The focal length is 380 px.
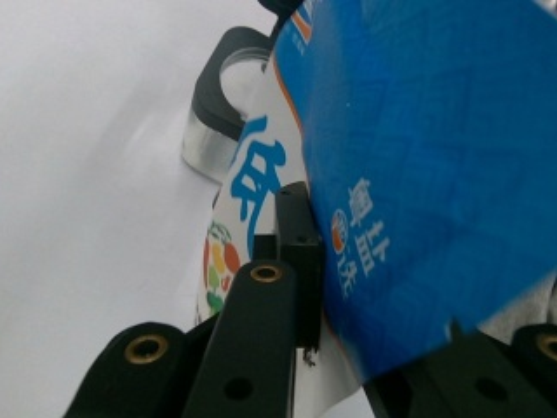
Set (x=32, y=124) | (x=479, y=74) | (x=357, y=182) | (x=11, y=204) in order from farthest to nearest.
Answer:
1. (x=32, y=124)
2. (x=11, y=204)
3. (x=357, y=182)
4. (x=479, y=74)

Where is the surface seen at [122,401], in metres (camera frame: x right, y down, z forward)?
(-0.021, 0.026, 0.050)

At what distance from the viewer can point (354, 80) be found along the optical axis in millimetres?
77

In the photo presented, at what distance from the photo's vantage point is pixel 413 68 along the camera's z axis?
0.062m

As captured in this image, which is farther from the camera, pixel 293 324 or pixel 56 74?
pixel 56 74

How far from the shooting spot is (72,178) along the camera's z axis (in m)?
0.250

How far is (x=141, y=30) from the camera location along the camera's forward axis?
0.307 m

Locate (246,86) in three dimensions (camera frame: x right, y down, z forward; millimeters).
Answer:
(-20, -76, 233)

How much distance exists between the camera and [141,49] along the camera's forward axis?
302 millimetres

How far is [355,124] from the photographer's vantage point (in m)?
0.076

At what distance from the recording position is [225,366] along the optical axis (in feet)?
0.174

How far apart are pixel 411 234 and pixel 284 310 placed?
25 millimetres

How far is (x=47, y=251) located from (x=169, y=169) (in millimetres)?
96

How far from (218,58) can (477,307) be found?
0.210m

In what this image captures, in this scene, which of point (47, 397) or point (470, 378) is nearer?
point (470, 378)

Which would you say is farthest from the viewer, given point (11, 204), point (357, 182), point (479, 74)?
point (11, 204)

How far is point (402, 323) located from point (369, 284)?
10mm

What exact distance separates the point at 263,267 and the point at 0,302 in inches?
8.42

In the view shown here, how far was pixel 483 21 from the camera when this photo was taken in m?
0.051

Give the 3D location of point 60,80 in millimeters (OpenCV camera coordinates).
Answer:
(-159, -93, 270)

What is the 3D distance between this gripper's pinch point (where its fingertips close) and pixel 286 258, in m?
0.031

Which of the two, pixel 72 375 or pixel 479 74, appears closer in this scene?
pixel 479 74

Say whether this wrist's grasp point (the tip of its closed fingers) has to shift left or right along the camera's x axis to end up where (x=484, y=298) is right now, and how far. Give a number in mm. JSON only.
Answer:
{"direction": "right", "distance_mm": 20}

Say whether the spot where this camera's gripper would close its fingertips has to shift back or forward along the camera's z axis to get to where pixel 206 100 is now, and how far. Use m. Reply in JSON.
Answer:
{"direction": "forward", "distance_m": 0.097}

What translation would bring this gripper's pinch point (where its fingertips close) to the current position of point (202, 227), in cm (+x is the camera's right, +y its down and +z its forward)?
(-6.1, 0.6, 15.6)

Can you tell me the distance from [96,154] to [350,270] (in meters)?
0.238

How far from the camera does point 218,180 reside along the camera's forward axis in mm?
278
